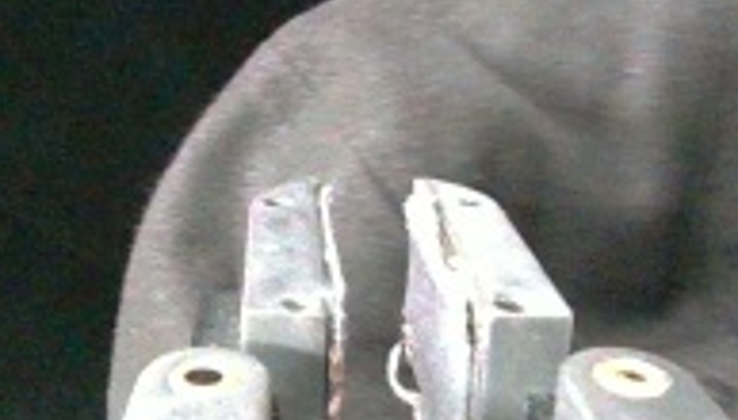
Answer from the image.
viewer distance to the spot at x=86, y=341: 127.4cm
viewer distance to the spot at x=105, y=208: 122.9cm
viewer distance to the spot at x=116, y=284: 127.6cm
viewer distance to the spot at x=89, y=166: 119.8cm
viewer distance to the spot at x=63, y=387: 127.5cm
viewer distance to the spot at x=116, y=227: 124.9cm
